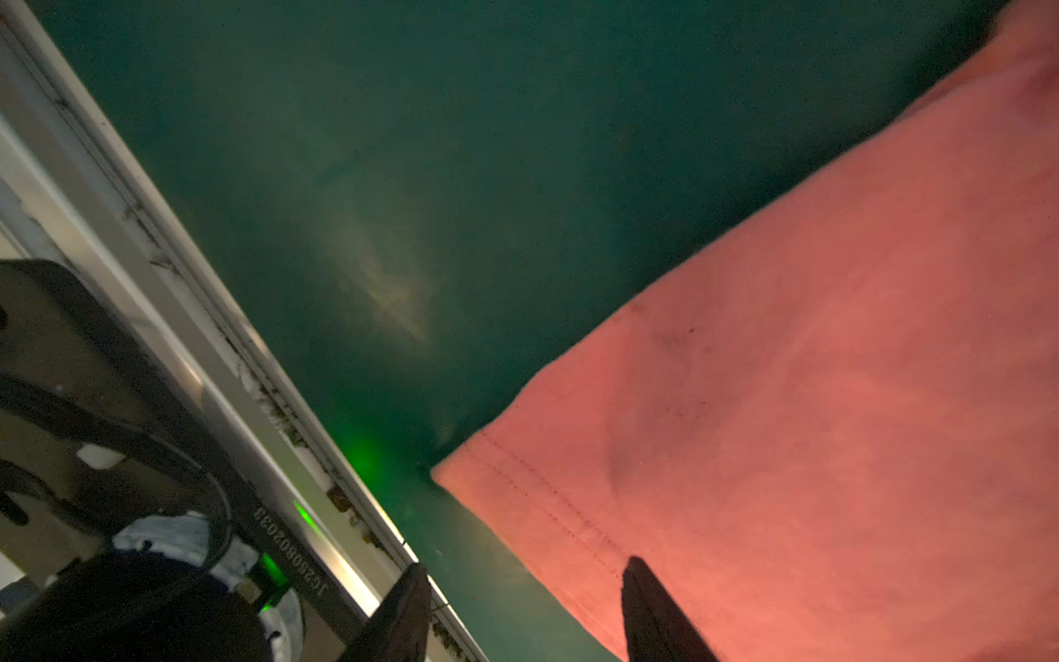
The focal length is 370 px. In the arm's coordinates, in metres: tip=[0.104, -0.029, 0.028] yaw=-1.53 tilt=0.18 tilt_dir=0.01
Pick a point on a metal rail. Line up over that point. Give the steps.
Metal rail: at (229, 343)
Going straight down, the gripper lands at: (521, 494)
Gap right in the picture ≈ -0.084 m
Gap up in the picture ≈ 0.045 m
Picture right, in the arm's axes = (cos(yaw), sin(yaw)) = (cos(-1.53), sin(-1.53)) = (0.041, -0.999)
Picture up, in the arm's axes = (-sin(yaw), cos(yaw)) = (0.999, 0.041)
Move = gap right × picture right + gap up × picture up = -0.084 × (0.041, -0.999) + 0.045 × (0.999, 0.041) = (0.042, 0.086) m
New position = tip + move = (0.104, -0.029) + (0.042, 0.086) = (0.146, 0.057) m
Distance to move = √(0.042² + 0.086²) = 0.096 m
Lined up to begin with (within 0.02 m)? 0.096 ≥ 0.02, so no
